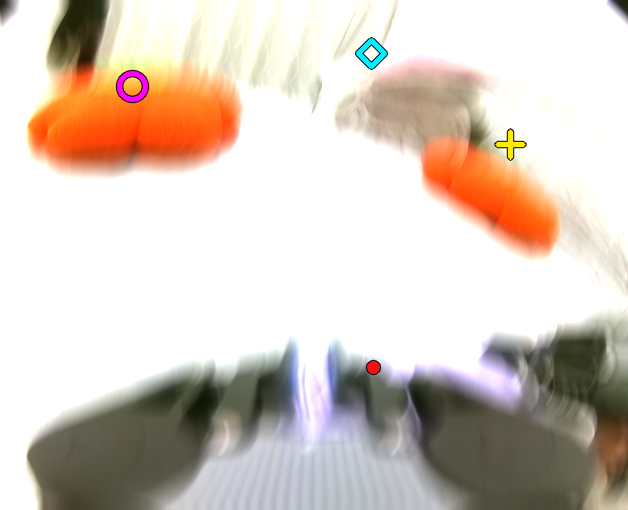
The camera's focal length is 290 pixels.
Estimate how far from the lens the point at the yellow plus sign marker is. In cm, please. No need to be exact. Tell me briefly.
Roughly 78 cm from the viewpoint.

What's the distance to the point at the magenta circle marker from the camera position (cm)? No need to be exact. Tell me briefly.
28 cm.

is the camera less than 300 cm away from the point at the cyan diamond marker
yes

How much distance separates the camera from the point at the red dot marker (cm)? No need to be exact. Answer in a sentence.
The point at the red dot marker sits about 10 cm away.

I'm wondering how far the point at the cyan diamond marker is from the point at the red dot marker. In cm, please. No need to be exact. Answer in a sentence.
It's about 254 cm.

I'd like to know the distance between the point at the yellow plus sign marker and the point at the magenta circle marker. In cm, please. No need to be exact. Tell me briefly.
Roughly 109 cm in a straight line.

